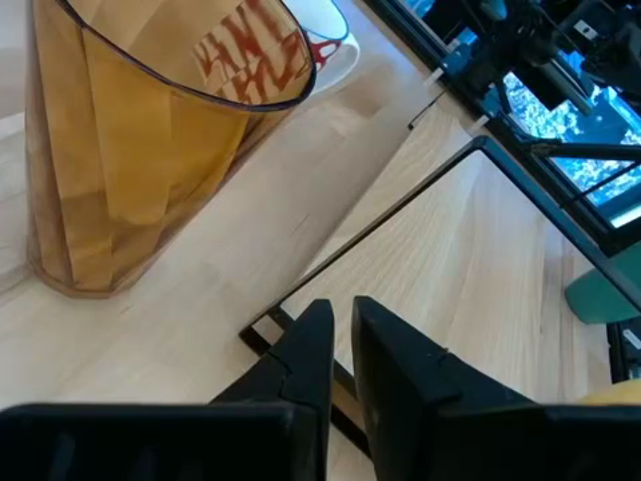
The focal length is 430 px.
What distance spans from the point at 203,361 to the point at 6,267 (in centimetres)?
11.1

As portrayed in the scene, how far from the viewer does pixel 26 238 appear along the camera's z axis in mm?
214

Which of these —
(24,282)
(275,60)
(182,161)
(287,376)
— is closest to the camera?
(287,376)

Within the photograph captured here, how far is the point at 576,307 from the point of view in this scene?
570mm

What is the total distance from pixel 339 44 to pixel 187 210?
207mm

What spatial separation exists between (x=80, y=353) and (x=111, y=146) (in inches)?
4.96

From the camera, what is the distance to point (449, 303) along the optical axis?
0.340m

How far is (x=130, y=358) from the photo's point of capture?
8.53 inches

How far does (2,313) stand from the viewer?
7.54 inches

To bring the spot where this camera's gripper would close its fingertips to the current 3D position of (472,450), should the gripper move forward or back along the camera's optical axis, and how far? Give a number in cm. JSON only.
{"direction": "back", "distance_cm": 6.5}

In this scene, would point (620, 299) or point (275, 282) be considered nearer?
point (275, 282)

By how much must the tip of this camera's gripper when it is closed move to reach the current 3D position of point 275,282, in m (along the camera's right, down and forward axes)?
(-0.034, 0.009, 0.189)

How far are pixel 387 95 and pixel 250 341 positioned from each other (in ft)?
1.361

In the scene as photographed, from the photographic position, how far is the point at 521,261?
46.9 cm

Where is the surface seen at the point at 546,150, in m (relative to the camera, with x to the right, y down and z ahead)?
(0.370, -0.148, 0.733)

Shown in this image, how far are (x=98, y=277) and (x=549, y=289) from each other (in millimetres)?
532

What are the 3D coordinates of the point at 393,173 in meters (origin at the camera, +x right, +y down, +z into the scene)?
(0.064, -0.060, 0.389)

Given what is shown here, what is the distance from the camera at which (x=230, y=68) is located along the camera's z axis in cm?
17.4

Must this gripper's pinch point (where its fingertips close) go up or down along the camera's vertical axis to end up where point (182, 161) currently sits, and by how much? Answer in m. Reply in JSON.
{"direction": "up", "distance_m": 0.045}

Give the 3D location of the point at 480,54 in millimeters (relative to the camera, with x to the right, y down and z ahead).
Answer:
(252, -296, 704)

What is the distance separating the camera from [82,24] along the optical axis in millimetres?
102

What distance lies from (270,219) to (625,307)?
1.594ft

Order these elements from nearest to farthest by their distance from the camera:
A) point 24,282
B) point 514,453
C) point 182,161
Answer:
point 514,453 → point 182,161 → point 24,282

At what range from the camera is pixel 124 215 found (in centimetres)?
15.7

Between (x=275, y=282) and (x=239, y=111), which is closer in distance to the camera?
(x=239, y=111)

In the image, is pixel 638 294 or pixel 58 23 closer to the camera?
pixel 58 23

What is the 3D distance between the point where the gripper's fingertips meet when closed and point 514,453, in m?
0.073
